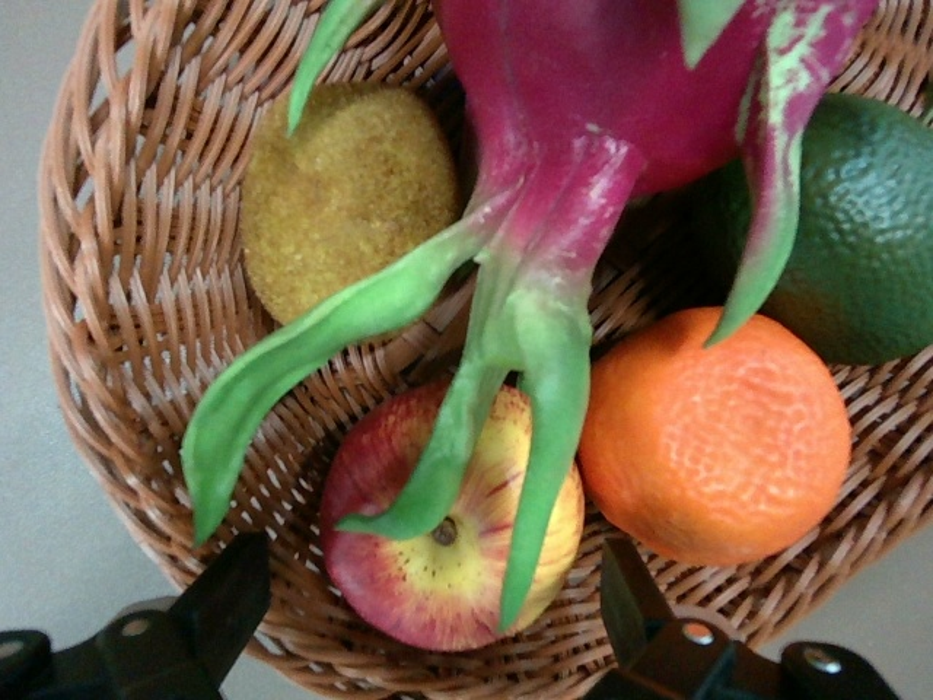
Input: If the gripper sweeps from the far right of the camera view to the far left, does it pass the orange at column 717, row 448 before or after passing its current position?
Output: Before
Input: After rotating the frame by 180°, which direction from the apple at column 429, row 589, left or right, would you look to find the orange at column 717, row 448?
Output: Left
Input: If y counts upward from the bottom of the image, does max(y of the apple at column 429, row 589, y of the orange at column 717, row 448) equal the y of the apple at column 429, row 589?
Output: No
